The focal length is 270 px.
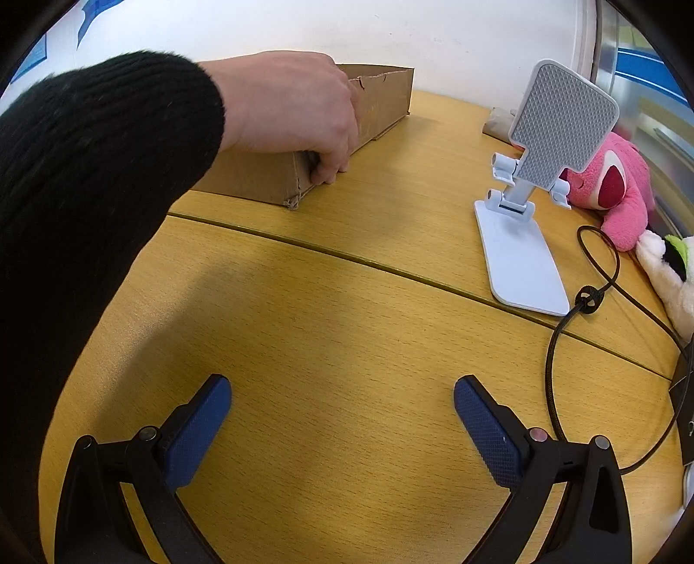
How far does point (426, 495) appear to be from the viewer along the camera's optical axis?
0.272ft

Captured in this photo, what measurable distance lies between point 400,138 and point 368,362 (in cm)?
29.6

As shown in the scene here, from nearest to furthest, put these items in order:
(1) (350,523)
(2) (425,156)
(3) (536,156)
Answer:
(1) (350,523) < (3) (536,156) < (2) (425,156)

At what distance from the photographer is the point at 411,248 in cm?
16.2

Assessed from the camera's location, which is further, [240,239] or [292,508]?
[240,239]

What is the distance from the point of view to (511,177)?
14.0cm

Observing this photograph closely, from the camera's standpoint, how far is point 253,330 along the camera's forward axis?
12.9 cm

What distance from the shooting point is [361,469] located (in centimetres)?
9.1

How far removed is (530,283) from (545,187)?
74mm

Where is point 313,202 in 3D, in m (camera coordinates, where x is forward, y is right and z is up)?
(0.193, -0.023, 0.074)

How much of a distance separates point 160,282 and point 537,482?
0.21m

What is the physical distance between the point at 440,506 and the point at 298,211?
19.9 cm

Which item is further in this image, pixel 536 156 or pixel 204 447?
pixel 536 156

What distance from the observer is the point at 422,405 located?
4.17 inches

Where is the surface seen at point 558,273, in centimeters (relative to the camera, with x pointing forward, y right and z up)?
(15.5, 16.6, 2.0)

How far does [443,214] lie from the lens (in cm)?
18.6

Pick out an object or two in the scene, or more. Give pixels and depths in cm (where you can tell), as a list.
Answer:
- shallow cardboard box [385, 103]: 25.8 cm
- black cord [551, 362]
- white plush [668, 273]
- pink plush [615, 186]
- white phone stand [525, 256]: 15.1 cm

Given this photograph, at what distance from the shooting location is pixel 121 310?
0.13 meters
